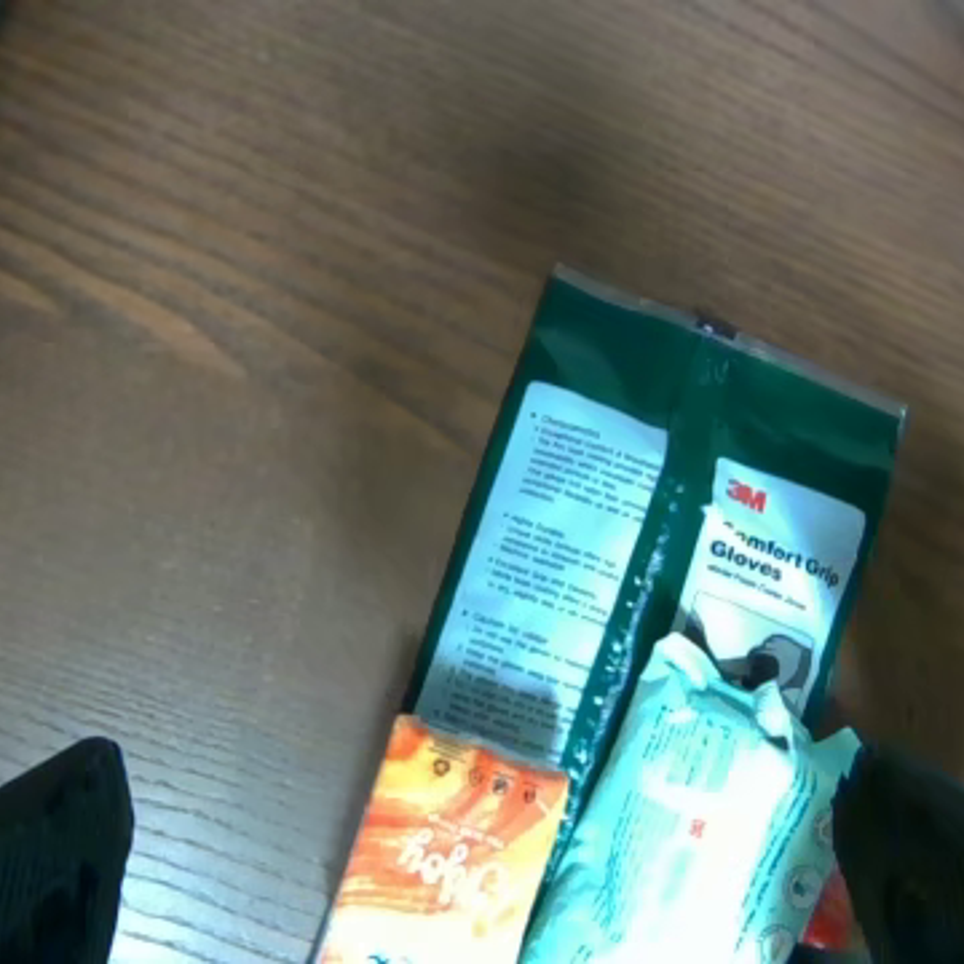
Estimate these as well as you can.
alignment move for the pale green wipes packet?
[A] left 6.4 cm, up 13.0 cm
[B] right 6.4 cm, down 13.0 cm
[C] right 6.4 cm, up 13.0 cm
[D] left 6.4 cm, down 13.0 cm
=> [B]
How far must you still advance to be level with the pale green wipes packet?
[A] 10.4 cm
[B] 5.3 cm
=> [A]
